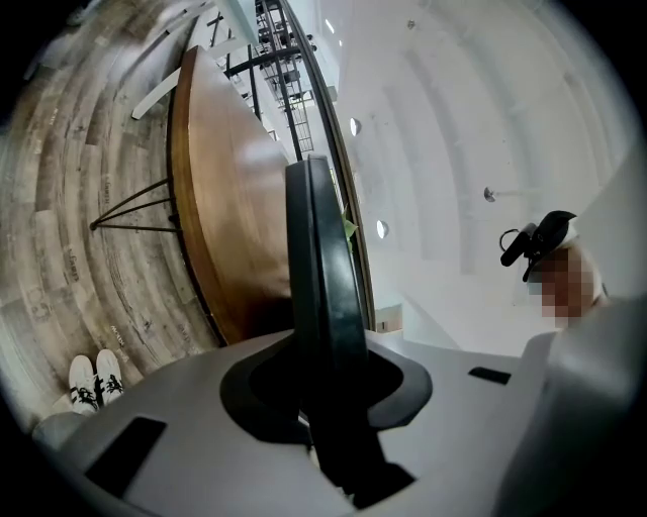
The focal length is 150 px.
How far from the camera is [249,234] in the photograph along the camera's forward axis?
21.1 centimetres

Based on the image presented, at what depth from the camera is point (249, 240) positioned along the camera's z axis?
20.7 cm

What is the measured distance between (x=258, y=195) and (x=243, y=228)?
0.110 meters

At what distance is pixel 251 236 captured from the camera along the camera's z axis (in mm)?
217

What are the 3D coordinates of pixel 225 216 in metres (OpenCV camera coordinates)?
(-0.117, -0.047, 0.164)

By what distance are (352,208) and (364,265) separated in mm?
304

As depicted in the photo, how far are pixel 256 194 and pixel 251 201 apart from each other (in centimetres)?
3.6

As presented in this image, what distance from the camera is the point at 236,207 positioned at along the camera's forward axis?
0.619 ft

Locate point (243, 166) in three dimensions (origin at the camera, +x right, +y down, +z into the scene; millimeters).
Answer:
(-137, -154, 224)

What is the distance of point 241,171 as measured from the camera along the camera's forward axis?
0.705 feet

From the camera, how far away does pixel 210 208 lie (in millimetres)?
138

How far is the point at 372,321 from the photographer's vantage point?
0.879m

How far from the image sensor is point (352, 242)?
2.594 ft

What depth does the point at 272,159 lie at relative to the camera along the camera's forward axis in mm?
411

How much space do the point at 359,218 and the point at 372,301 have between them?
1.584ft

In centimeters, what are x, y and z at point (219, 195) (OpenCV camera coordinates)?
(-12.4, -7.2, 15.6)
